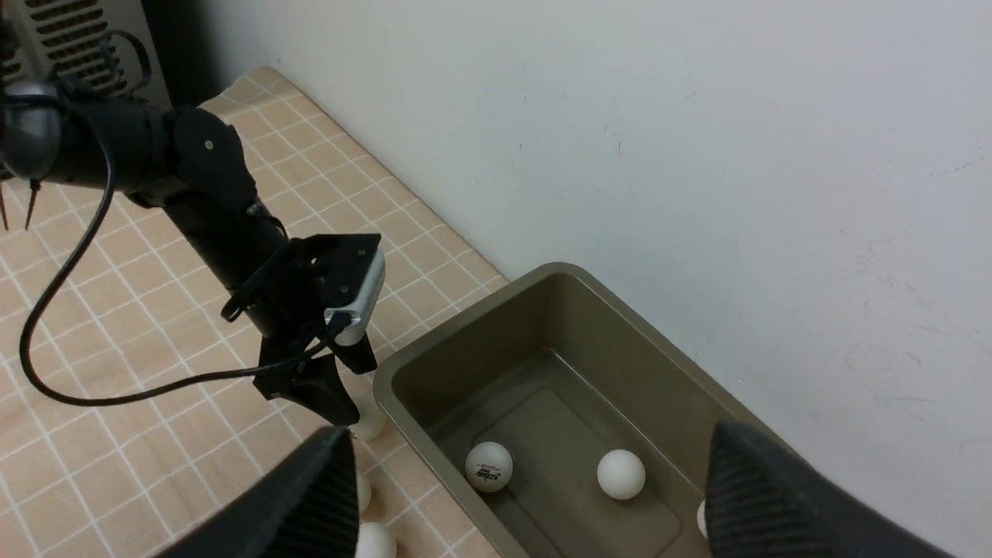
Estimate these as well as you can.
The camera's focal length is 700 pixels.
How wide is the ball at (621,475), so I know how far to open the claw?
Probably around 40 mm.
